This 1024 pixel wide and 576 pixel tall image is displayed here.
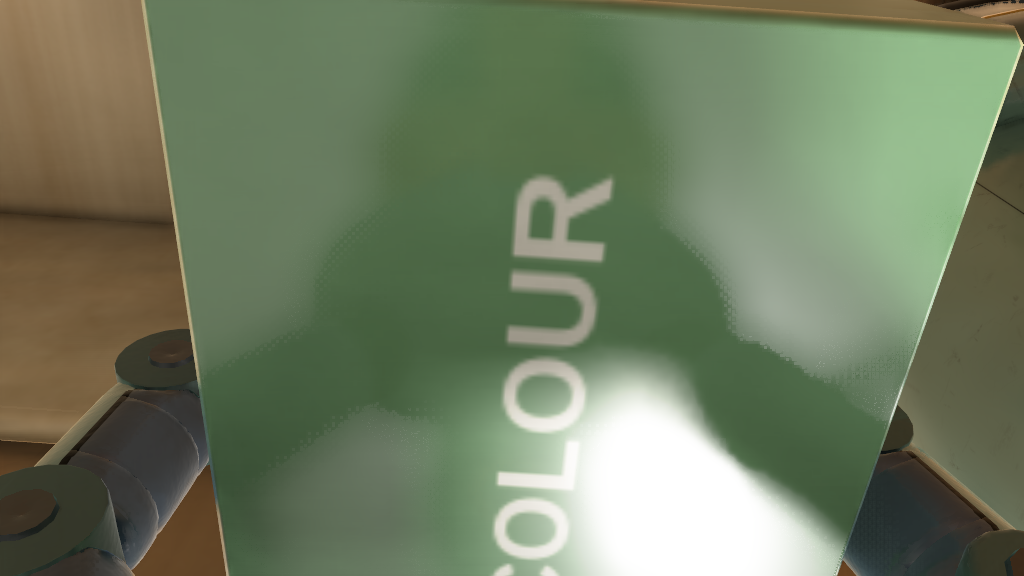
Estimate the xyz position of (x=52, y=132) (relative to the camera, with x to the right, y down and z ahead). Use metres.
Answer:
(-0.166, -0.056, 0.276)

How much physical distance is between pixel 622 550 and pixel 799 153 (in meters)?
0.034

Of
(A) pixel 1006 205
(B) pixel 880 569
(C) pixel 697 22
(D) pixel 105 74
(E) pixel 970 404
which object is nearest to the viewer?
(C) pixel 697 22

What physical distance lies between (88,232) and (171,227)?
0.028 metres

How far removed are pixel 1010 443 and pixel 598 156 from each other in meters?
0.522

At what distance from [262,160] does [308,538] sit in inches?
1.25

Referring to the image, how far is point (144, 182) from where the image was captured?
0.930ft

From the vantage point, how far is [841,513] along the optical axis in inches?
2.36

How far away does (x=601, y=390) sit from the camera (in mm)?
55

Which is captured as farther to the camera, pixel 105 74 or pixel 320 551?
pixel 105 74

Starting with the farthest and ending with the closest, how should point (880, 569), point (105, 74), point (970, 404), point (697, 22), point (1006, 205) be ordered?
point (1006, 205) > point (970, 404) > point (105, 74) > point (880, 569) > point (697, 22)

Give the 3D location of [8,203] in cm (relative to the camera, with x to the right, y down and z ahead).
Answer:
(-19.0, -3.2, 28.9)

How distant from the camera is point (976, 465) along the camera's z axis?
49.1 cm

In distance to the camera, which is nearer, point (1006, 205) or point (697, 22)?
point (697, 22)

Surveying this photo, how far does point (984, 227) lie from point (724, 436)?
22.89 inches

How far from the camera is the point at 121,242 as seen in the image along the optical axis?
10.79 inches

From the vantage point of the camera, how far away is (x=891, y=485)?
66 mm

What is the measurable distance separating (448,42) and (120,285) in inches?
9.29

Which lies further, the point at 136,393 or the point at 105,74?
the point at 105,74

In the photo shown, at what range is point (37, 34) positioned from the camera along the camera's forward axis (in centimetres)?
26.0

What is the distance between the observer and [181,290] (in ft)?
0.805

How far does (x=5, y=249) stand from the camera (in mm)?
263

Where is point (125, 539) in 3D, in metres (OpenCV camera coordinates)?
(-0.031, 0.020, 0.061)
